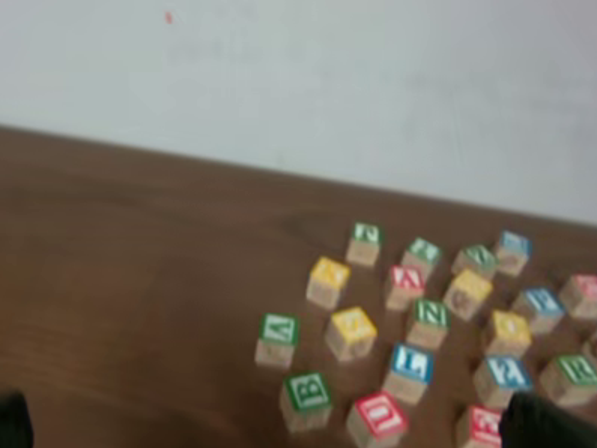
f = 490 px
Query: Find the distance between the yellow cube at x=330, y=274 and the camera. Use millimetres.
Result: 453
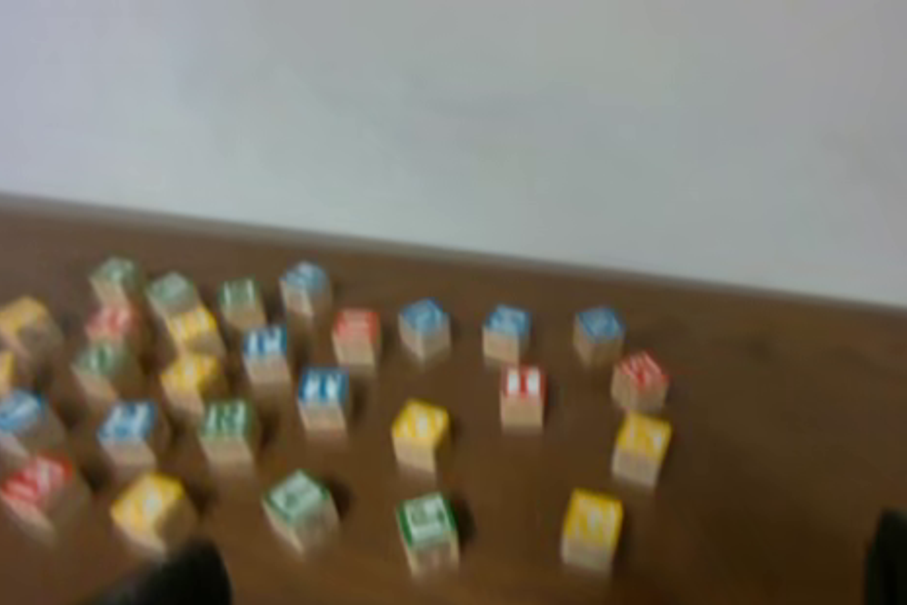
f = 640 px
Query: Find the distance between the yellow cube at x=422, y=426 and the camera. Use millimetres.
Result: 418
